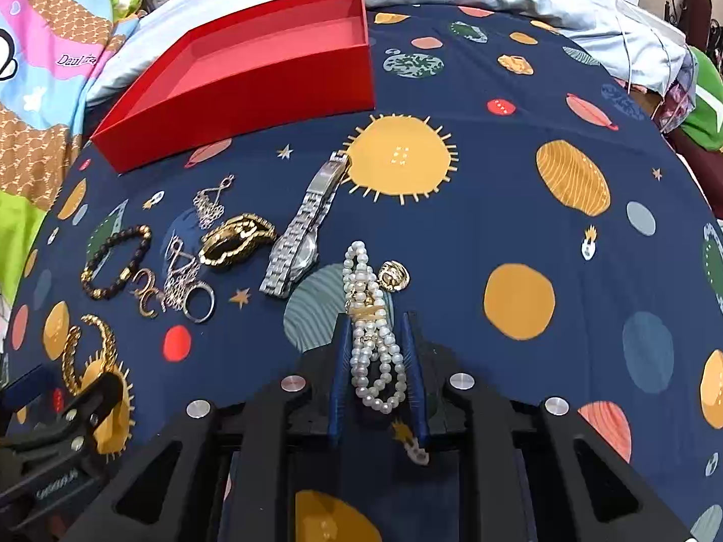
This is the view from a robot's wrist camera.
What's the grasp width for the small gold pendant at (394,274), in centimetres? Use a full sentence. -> The breadth of the small gold pendant at (394,274) is about 1.5 centimetres.
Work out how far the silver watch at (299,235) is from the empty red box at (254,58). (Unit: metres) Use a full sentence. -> In the real scene, the silver watch at (299,235) and the empty red box at (254,58) are separated by 0.262 metres, point to point.
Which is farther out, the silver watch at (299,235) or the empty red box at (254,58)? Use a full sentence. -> Of the silver watch at (299,235) and the empty red box at (254,58), the one sitting further away is the empty red box.
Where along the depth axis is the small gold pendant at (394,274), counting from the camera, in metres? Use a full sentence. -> The small gold pendant at (394,274) appears at a camera distance of 0.140 metres.
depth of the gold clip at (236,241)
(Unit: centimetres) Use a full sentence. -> The range from the camera to the gold clip at (236,241) is 14.5 centimetres.
